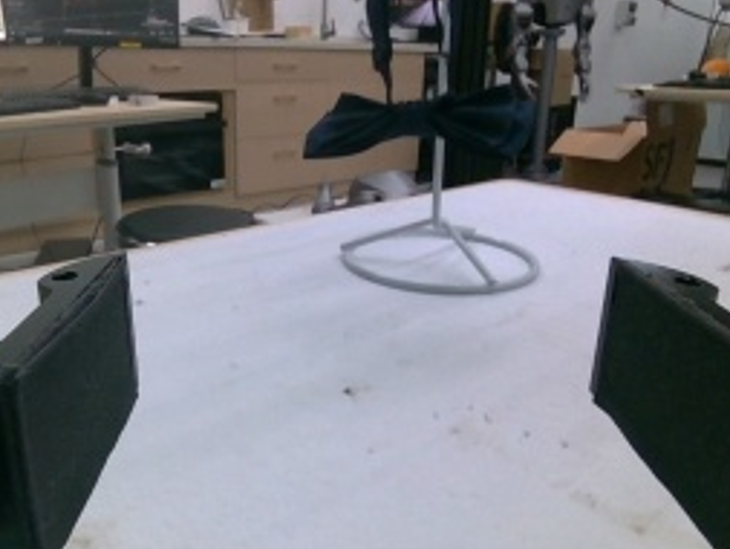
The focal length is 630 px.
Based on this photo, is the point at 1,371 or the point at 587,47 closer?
the point at 1,371

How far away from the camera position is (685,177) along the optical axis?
2.566 metres

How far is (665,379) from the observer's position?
0.298ft

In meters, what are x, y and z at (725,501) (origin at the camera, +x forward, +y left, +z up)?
(0.078, -0.042, -0.027)

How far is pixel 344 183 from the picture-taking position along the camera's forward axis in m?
3.494

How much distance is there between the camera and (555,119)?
4.048m

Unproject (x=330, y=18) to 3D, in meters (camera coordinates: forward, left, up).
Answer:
(3.484, 0.201, 1.434)

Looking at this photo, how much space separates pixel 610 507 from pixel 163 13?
1.994 meters

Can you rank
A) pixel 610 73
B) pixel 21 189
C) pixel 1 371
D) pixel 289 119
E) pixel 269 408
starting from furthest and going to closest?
pixel 610 73
pixel 289 119
pixel 21 189
pixel 269 408
pixel 1 371

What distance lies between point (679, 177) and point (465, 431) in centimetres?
260.4

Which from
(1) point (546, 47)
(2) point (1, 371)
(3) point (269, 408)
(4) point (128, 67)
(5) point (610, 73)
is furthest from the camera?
(5) point (610, 73)

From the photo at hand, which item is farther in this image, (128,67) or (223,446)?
(128,67)

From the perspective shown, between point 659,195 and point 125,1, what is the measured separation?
6.649 ft

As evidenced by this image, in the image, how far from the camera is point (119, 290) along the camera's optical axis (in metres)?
0.095

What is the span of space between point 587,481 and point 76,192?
6.480 feet

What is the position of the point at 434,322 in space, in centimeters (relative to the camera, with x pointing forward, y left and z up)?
(35.5, -3.7, -2.6)

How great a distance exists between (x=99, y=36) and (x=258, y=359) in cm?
179.9

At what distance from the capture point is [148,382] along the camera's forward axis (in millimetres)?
273

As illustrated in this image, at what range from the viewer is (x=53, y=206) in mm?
1855

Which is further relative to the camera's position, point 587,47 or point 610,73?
point 610,73

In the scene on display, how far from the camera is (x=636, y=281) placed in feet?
0.324

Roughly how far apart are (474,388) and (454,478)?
0.066m

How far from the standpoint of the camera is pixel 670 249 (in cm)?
51.2
